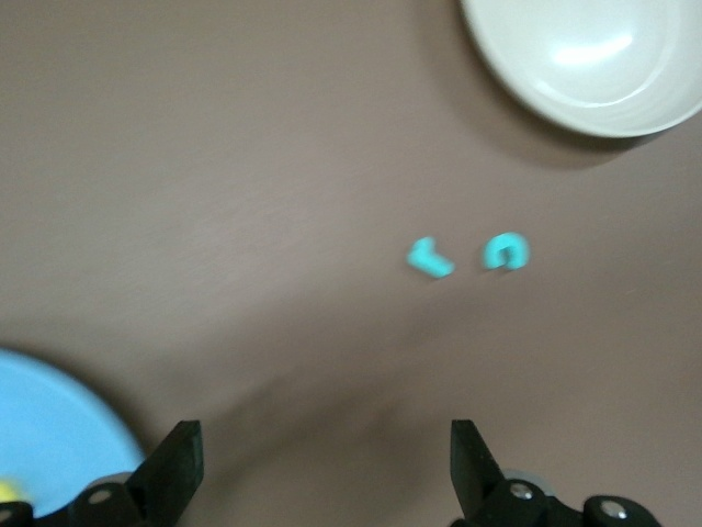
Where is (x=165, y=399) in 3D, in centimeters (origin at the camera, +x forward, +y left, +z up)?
(23.2, 10.4, -7.2)

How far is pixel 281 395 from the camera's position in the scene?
243mm

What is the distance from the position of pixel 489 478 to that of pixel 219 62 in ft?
0.809

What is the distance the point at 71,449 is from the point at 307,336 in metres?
0.133

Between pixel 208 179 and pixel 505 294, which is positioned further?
pixel 505 294

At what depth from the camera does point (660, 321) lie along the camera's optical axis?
28.9cm

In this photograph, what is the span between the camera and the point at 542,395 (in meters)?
0.272

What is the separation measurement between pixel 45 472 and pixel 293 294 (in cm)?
15.4

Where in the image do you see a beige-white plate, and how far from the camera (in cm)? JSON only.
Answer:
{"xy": [580, 66], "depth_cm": 27.9}

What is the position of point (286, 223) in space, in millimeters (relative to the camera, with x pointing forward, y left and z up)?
(248, 39, 26)

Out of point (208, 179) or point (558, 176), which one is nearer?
point (208, 179)

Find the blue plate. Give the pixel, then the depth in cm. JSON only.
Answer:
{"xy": [55, 434], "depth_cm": 21.5}

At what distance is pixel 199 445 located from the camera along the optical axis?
0.488 feet

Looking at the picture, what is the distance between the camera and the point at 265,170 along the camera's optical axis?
246mm

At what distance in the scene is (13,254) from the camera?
0.222m

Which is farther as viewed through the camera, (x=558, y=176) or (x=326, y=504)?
(x=558, y=176)

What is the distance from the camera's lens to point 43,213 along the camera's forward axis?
0.738 ft

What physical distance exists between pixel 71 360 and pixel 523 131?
0.300m

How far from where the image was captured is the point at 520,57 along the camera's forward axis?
0.270 m
